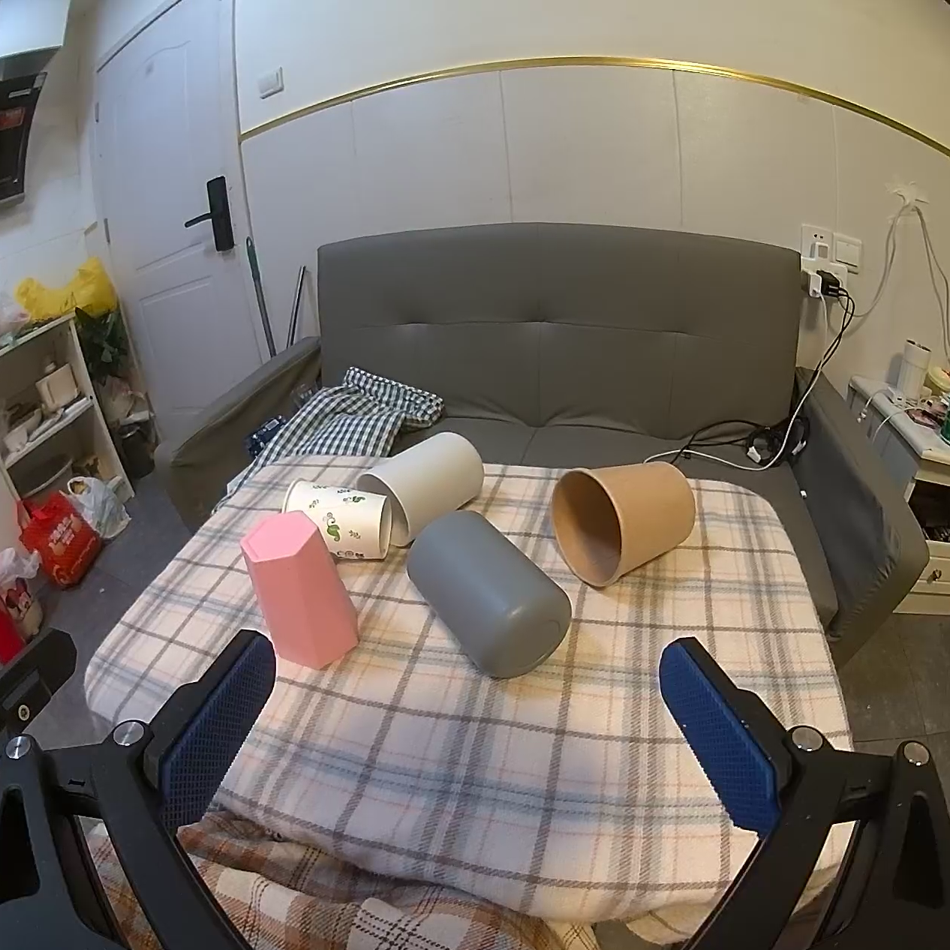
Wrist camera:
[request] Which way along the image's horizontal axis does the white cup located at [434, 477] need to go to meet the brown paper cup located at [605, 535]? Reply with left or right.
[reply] right
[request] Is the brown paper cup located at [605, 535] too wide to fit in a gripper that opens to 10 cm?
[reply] No.
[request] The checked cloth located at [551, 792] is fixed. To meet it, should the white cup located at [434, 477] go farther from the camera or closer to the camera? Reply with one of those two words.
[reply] closer
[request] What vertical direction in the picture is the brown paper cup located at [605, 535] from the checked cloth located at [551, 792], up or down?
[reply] up
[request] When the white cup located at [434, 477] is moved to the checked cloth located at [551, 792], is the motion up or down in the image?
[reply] down
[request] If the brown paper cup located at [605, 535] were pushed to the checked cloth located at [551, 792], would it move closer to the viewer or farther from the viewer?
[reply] closer
